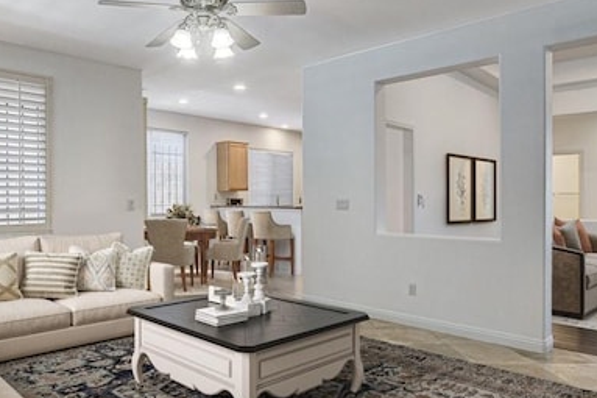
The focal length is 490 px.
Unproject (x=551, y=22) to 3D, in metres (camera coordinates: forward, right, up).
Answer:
(3.96, 1.85, 1.31)

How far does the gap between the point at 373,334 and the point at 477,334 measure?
83cm

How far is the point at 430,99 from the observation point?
660cm

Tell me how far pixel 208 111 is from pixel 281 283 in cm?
324

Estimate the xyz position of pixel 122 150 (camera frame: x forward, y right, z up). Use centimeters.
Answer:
(520, -194, 53)

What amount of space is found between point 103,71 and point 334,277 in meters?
3.28

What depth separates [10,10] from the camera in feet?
11.6

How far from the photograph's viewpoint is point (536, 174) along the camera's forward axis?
13.2 ft

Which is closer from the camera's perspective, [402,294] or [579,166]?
[402,294]

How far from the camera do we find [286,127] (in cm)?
1043

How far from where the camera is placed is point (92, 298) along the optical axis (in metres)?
3.59

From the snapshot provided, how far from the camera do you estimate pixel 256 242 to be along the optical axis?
300 inches

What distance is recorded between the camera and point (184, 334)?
2.58m

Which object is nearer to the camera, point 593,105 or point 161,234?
point 161,234

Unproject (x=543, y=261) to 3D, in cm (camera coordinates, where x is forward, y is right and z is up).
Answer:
(399, 181, -47)

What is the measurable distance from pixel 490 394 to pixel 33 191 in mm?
4142

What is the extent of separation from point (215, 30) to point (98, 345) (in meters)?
2.43

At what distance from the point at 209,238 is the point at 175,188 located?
6.09 ft

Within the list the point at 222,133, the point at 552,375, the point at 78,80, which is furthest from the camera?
the point at 222,133

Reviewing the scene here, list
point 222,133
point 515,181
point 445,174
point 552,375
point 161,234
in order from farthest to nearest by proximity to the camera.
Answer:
1. point 222,133
2. point 445,174
3. point 161,234
4. point 515,181
5. point 552,375

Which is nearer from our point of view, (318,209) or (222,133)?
(318,209)

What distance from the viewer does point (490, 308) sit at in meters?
4.24

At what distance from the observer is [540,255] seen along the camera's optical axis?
3997 millimetres
